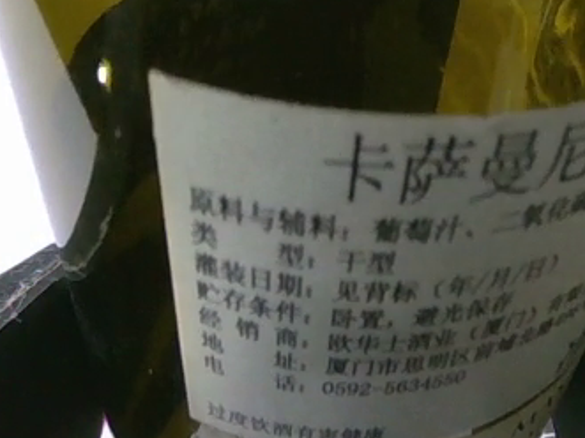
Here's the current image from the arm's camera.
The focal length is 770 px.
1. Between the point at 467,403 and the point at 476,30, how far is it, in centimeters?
approx. 4.5 cm
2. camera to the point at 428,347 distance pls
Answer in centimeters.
approx. 7.9 cm
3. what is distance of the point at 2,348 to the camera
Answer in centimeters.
approx. 9.7 cm
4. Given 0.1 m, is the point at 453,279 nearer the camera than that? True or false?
true
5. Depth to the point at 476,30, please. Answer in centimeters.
approx. 6.0 cm
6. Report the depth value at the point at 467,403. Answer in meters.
approx. 0.087 m
